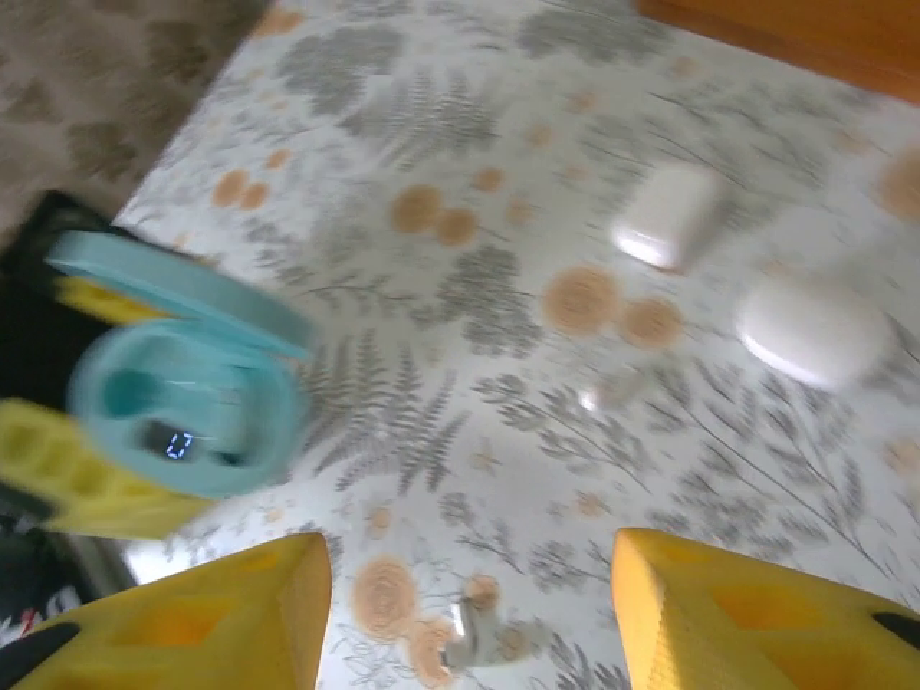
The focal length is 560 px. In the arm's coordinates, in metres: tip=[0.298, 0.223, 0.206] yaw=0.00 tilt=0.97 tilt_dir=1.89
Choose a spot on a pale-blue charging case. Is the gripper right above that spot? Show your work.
Pale-blue charging case: at (187, 398)
Where the gripper would land: (647, 593)
Offset right in the image ≈ -0.080 m
Offset up in the image ≈ 0.043 m
Image right, in the arm's axes = (cos(yaw), sin(yaw)) = (cos(0.00), sin(0.00)) = (1.000, 0.000)
Image up, in the arm's axes = (-sin(yaw), cos(yaw)) = (0.000, 1.000)
Move = offset right · image right + offset up · image up = -0.080 · (1.000, 0.000) + 0.043 · (0.000, 1.000) = (-0.080, 0.043) m
New position = tip + move = (0.298, 0.223) + (-0.080, 0.043) = (0.218, 0.266) m
Distance to move = √((-0.080)² + 0.043²) = 0.091 m
Lined up (within 0.02 m)? 0.091 ≥ 0.02, so no
